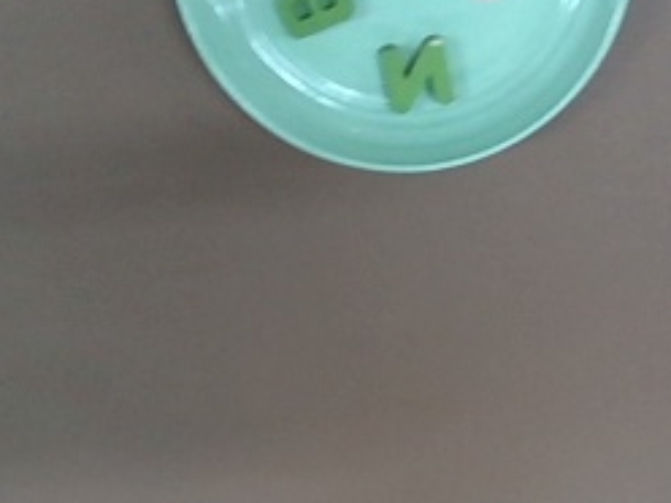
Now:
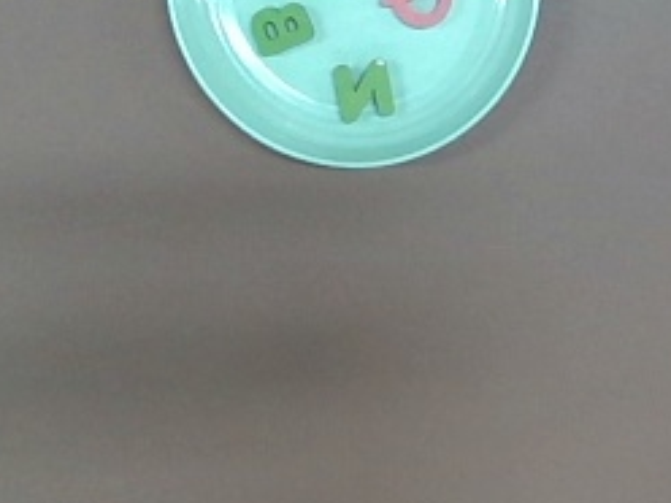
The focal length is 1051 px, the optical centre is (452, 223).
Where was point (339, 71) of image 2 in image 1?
[386, 52]
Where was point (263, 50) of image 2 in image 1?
[292, 32]
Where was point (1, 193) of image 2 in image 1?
out of view
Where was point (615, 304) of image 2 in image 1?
out of view
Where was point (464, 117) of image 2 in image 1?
[539, 106]
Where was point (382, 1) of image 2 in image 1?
out of view
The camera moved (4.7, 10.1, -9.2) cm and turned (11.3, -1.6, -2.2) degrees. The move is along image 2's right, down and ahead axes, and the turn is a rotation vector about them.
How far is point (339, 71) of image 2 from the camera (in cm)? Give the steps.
Same point in image 1: (386, 52)
Lens distortion: small
Corrected for the turn = (386, 52) rotated by (-11.3, 1.6, 2.2) degrees = (419, 259)
Parallax in y = 259 − 71 = 188 px
Pixels from centre = 259 − 223 = 36 px
Depth = (focal length × move down − pixels from centre × move ahead) / parallax = (1051 × 10.1 − 36 × (-9.2)) / 188 = (10615.1 − (-331.2)) / 188 = 10946.3 / 188 = 58.2 cm
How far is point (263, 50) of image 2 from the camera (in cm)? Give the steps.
Same point in image 1: (292, 32)
Lens distortion: small
Corrected for the turn = (292, 32) rotated by (-11.3, 1.6, 2.2) degrees = (328, 236)
Parallax in y = 236 − 50 = 186 px
Pixels from centre = 236 − 223 = 13 px
Depth = (focal length × move down − pixels from centre × move ahead) / parallax = (1051 × 10.1 − 13 × (-9.2)) / 186 = (10615.1 − (-119.6)) / 186 = 10734.7 / 186 = 57.7 cm
